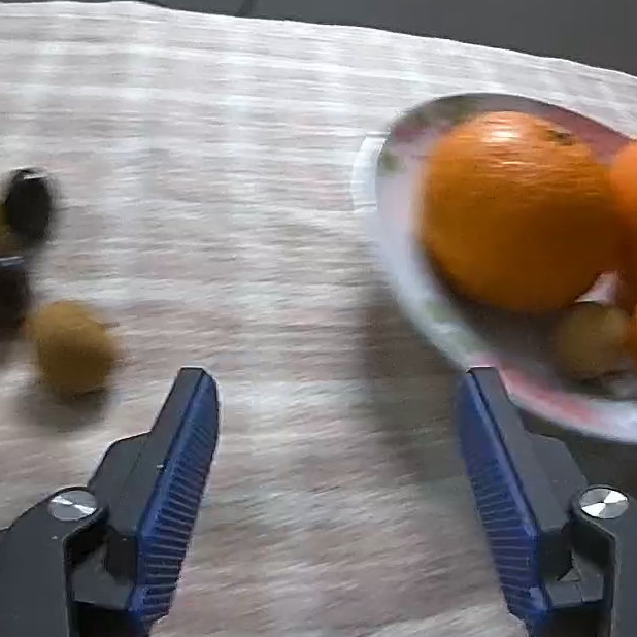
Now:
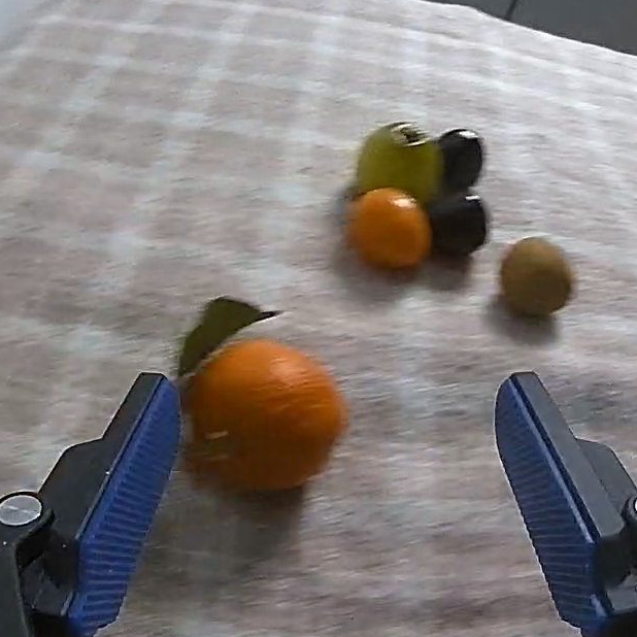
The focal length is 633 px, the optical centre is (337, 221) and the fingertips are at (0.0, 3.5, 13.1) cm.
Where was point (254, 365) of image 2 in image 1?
out of view
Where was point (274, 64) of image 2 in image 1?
out of view
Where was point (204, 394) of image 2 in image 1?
out of view
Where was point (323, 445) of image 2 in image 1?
out of view
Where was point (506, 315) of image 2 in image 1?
[44, 395]
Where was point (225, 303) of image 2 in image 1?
out of view
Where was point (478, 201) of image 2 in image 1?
[17, 261]
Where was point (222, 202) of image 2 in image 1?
out of view
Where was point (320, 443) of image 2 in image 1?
out of view
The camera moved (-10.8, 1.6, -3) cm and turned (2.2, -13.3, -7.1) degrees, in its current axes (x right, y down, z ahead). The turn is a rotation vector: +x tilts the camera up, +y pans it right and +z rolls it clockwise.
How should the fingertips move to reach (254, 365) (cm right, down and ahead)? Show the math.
In image 1: out of view, so can't triangulate
Depth by eye ≈ 14.2 cm
Right of the camera = (x - centre x) · depth / focal length = (254 - 337) · 14.2 / 633 = -1.9 cm
Down from the camera = (y - centre y) · depth / focal length = (365 - 221) · 14.2 / 633 = 3.2 cm
From the fingertips = (right, down, depth) - fingertips = (-1.9, 3.2, 14.2) - (0.0, 3.5, 13.1) = (-1.9, -0.3, 1.1) cm
Is that point where the fingertips would close? maybe
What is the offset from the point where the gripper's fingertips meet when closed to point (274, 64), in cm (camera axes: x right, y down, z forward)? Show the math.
In image 1: out of view, so can't triangulate
Depth by eye ≈ 30.0 cm
Right of the camera ≈ -3.0 cm
Down from the camera ≈ -7.6 cm
From the fingertips = (right, down, depth) - fingertips = (-3.0, -7.6, 30.0) - (0.0, 3.5, 13.1) = (-3.0, -11.1, 16.9) cm
Is that point where the fingertips would close? no
